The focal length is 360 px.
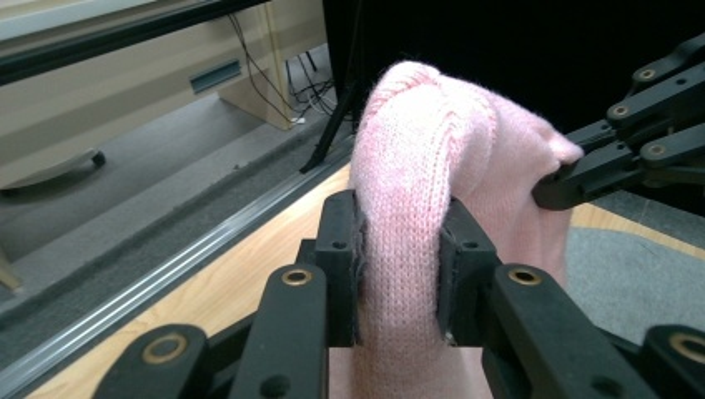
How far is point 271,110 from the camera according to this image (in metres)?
1.723

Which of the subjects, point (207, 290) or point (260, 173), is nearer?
point (207, 290)

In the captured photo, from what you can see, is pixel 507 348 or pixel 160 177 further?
pixel 160 177

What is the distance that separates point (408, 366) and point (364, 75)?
1.443 meters

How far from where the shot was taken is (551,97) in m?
1.184

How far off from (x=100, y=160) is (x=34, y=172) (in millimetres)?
550

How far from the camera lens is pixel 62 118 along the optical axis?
3.462 ft

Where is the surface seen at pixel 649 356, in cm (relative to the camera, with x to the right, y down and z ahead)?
(4.6, 2.4, 5.6)

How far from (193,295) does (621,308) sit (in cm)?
48.0

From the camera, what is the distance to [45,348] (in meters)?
0.975

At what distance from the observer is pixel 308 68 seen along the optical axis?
2.159m

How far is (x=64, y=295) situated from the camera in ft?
3.688

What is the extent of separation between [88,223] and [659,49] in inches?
74.72

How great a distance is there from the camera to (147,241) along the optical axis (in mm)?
1262

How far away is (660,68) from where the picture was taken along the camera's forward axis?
17.0 cm

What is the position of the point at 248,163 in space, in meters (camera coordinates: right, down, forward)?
(-0.451, -0.155, 1.558)

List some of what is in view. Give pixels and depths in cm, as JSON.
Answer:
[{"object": "knit", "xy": [408, 241], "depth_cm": 8.8}]

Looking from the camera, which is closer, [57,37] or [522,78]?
[57,37]
